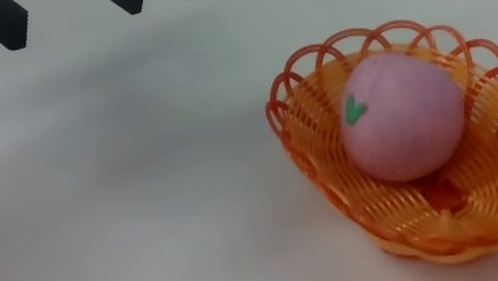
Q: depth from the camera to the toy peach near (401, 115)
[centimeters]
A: 39.8
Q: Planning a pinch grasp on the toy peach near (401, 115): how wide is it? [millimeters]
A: 60
